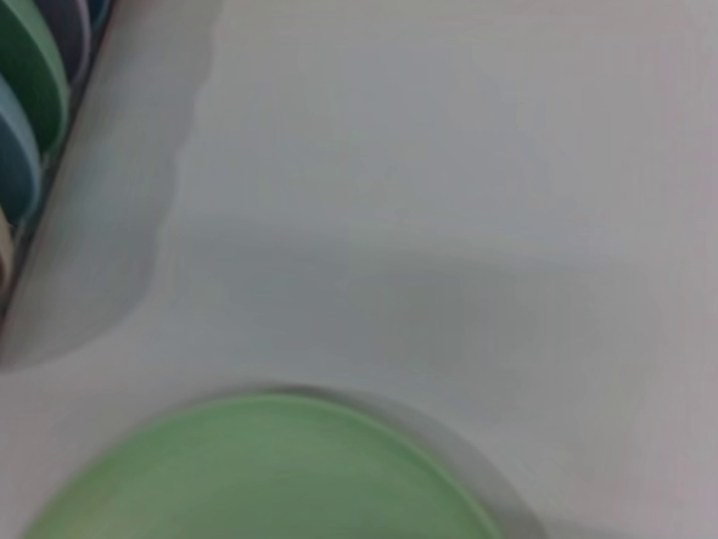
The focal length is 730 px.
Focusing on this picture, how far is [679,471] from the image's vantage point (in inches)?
9.86

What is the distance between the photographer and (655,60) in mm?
314

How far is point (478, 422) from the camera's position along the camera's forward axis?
26.8 centimetres

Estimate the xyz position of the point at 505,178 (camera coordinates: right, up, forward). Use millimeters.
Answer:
(60, 38, 303)

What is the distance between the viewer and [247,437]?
282 mm

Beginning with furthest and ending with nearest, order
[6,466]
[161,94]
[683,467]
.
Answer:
[161,94]
[6,466]
[683,467]

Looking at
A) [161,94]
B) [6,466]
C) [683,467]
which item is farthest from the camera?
[161,94]

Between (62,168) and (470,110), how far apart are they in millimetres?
196

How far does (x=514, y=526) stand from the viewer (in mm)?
252

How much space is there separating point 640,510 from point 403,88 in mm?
199

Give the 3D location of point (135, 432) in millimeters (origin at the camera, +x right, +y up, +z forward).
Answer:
(-88, -64, 291)

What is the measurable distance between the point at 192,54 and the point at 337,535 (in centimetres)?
24.2

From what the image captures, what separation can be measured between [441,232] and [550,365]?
6.9cm

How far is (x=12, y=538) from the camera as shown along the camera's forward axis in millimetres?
289

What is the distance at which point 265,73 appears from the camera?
0.356 meters

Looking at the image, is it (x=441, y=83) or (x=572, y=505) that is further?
(x=441, y=83)

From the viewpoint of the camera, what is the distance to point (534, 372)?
0.270m

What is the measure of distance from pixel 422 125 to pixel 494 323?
3.81 inches

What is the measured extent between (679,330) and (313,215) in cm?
15.0

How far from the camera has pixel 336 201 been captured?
0.316 metres

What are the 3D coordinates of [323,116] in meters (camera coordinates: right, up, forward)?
(-0.016, 0.070, 0.337)

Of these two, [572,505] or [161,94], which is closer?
[572,505]

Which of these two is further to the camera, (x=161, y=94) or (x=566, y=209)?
(x=161, y=94)
